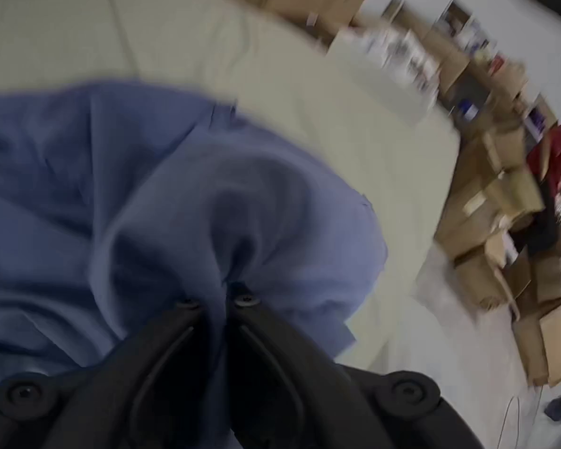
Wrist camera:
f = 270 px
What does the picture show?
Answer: A dark two-fingered gripper is at a bunched blue cloth on a pale cream surface, with a pile of cardboard boxes on the floor to the right.
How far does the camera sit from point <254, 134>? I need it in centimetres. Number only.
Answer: 22.5
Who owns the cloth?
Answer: The photo can't show who owns the cloth.
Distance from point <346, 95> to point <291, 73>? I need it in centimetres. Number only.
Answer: 11.2
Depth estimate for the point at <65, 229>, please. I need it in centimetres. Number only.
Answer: 13.9
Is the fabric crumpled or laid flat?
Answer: Crumpled and bunched up
